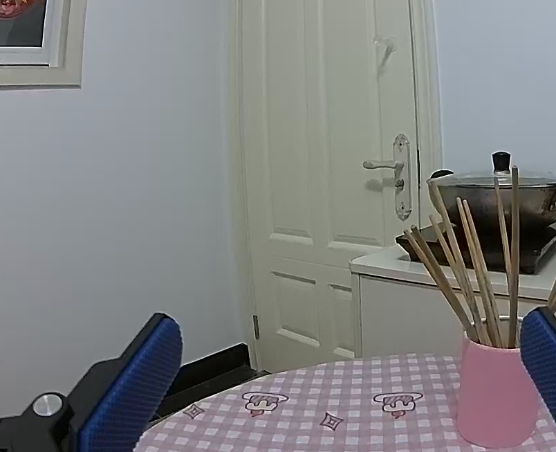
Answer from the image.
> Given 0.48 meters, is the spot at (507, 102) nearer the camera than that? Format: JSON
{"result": false}
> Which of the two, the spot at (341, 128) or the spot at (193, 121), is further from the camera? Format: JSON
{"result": "spot at (193, 121)"}
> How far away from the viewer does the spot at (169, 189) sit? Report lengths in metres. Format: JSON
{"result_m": 1.70}
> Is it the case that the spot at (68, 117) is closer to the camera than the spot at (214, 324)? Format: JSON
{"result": true}
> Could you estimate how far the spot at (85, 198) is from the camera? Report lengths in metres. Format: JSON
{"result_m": 1.47}
